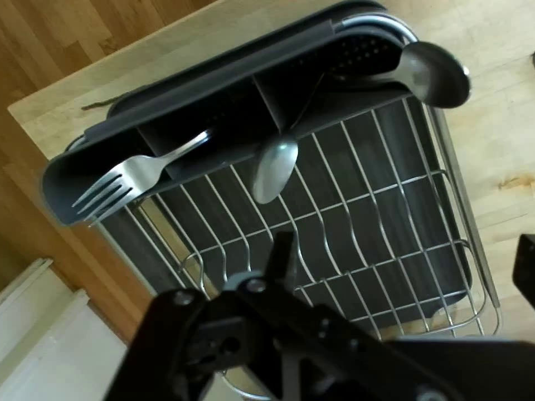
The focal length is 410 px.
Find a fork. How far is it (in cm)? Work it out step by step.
Position in the image: (131, 177)
Opposite edges: (77, 213), (206, 129)
Apparent size = √((206 - 77)² + (213 - 129)²) = 154 px
Real size ≈ 11.3 cm
Distance from the camera = focal length × real size / apparent size = 410 × 11.3 / 154 = 30.1 cm
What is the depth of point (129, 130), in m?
0.31
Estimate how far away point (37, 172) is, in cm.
151.5
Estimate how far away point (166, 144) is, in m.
0.31
